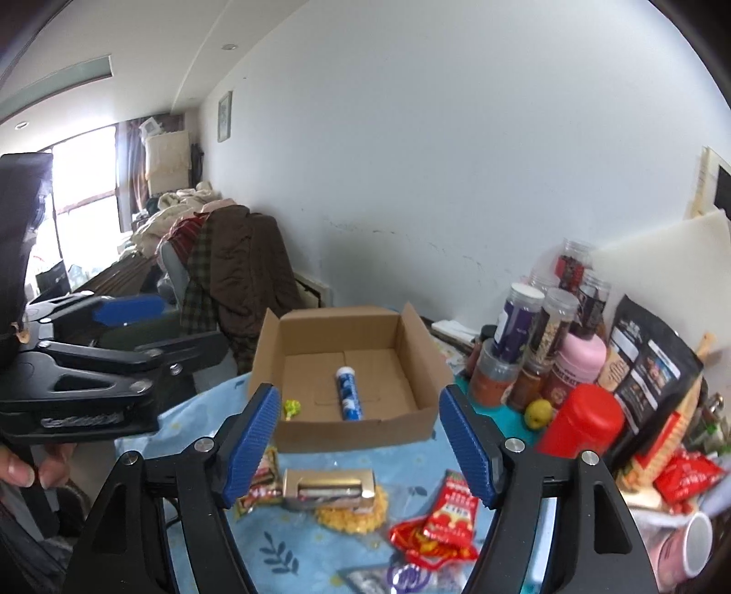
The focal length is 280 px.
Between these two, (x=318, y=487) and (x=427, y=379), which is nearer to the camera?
(x=318, y=487)

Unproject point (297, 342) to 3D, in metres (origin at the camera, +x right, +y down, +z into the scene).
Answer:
(-0.123, 0.058, 0.543)

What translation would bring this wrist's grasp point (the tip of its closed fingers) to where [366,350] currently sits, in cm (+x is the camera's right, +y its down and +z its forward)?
(1.1, 4.2, 45.0)

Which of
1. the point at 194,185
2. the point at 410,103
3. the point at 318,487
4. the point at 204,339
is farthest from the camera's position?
the point at 194,185

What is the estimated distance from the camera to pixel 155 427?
71 mm

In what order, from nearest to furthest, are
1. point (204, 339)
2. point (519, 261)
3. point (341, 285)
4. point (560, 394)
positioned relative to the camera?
point (204, 339)
point (560, 394)
point (519, 261)
point (341, 285)

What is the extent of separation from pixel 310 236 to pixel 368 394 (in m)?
0.799

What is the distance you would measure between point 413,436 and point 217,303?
2.433 feet

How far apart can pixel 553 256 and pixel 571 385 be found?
0.257 meters

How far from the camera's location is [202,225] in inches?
31.43

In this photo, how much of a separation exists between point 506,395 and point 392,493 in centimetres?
26.3

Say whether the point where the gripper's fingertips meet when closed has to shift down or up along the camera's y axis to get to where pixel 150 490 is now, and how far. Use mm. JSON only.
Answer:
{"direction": "down", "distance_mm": 20}

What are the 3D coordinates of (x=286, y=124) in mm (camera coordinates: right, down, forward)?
(-328, -834, 1014)

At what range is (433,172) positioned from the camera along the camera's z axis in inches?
24.28

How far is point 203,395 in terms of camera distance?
42.4 cm

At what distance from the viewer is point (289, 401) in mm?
420

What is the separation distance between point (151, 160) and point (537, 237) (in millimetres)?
3191

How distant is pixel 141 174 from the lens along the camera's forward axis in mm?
2085

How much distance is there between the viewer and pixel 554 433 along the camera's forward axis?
0.949 ft

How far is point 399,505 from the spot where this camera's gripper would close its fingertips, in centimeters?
27.5

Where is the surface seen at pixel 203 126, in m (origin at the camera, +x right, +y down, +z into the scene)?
(-1.540, -1.829, 2.007)

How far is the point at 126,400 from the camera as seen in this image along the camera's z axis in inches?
2.52

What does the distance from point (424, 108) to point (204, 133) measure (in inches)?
100.22

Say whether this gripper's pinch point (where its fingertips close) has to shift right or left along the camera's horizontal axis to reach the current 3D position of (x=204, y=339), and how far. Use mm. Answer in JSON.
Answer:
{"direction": "left", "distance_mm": 77}

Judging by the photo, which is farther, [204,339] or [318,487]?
[318,487]

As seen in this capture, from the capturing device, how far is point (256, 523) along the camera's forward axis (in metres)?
0.259

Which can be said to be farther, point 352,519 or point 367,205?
point 367,205
